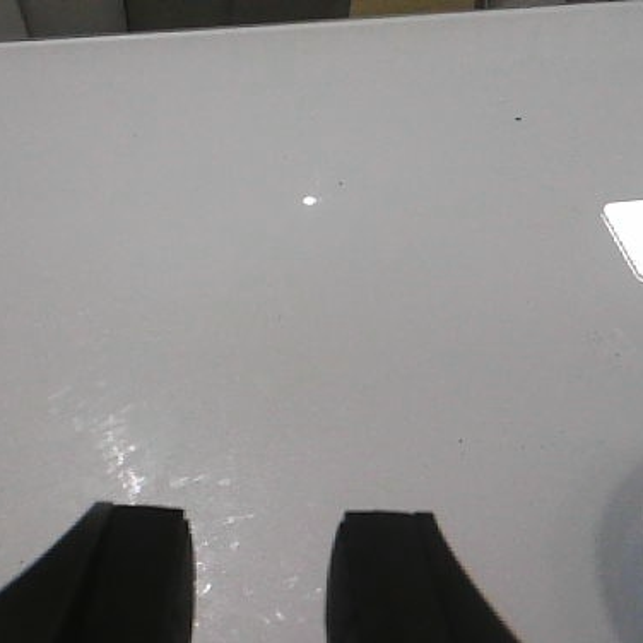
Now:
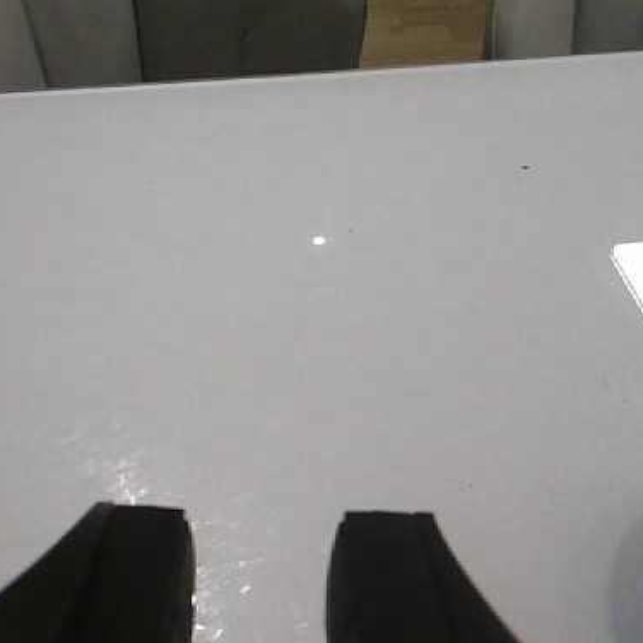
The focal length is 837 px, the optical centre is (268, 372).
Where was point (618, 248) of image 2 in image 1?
[609, 207]
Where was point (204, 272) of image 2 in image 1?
[193, 229]
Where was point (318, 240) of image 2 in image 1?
[309, 200]
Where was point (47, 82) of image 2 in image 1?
[28, 32]
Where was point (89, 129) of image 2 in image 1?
[73, 80]
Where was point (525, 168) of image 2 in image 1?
[519, 121]
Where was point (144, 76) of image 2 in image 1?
[129, 24]
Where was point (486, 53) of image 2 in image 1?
[479, 4]
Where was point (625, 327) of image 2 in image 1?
[617, 283]
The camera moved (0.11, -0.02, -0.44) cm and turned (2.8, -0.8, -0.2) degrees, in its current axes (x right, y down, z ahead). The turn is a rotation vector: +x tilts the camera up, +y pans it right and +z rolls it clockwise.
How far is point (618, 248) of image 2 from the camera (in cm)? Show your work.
Match in image 1: (609, 207)
Lens distortion: small
Without the rotation = (609, 207) rotated by (-2.8, 0.8, 0.2) degrees = (620, 249)
Shift in x = 620 - 618 = 2 px, too small to triangulate
Estimated depth ~ 60.5 cm
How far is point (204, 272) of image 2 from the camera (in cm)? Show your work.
Match in image 1: (193, 229)
Lens distortion: small
Without the rotation = (193, 229) rotated by (-2.8, 0.8, 0.2) degrees = (206, 271)
Shift in x = 206 - 204 = 2 px, too small to triangulate
Estimated depth ~ 59.9 cm
